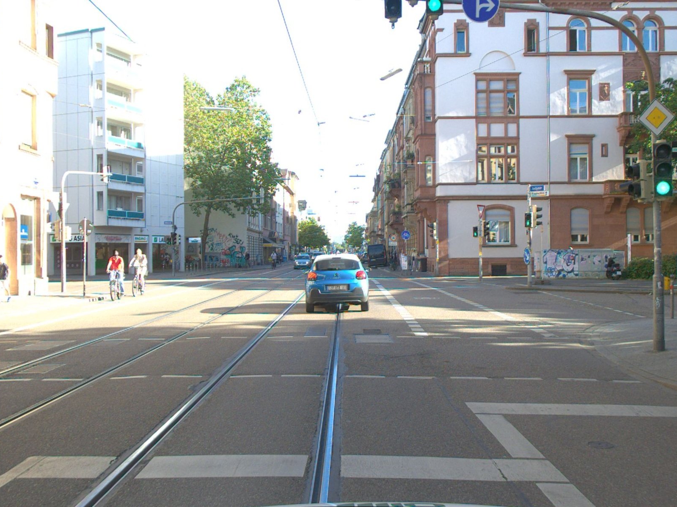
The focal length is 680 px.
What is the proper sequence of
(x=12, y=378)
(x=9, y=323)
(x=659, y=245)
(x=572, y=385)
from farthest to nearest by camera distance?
(x=659, y=245)
(x=9, y=323)
(x=12, y=378)
(x=572, y=385)

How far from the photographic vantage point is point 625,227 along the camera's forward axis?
43.1 m

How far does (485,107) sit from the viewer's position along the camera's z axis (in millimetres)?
43620

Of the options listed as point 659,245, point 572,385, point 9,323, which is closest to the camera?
point 572,385

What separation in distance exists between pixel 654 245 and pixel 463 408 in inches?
1607

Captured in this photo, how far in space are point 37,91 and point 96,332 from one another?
14834mm

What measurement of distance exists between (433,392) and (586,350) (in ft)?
15.0

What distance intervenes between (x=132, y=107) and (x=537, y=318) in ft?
155

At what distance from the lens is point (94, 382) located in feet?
28.1

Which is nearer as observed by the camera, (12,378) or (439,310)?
(12,378)

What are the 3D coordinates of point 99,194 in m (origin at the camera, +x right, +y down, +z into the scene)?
(-18.89, -4.44, 54.41)

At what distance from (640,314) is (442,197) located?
2621 cm

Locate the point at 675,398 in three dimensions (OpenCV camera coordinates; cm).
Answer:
(381, 156, 763)

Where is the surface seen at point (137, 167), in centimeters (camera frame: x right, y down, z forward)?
(-1692, -693, 5803)

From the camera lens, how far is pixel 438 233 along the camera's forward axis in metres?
43.2

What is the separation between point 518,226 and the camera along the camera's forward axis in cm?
4340

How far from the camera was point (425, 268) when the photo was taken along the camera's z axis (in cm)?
5253

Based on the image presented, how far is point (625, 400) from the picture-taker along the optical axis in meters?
7.44

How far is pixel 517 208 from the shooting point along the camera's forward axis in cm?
4338

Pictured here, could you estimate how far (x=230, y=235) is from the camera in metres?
79.5

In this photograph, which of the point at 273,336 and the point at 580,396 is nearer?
the point at 580,396

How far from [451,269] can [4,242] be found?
88.5 feet
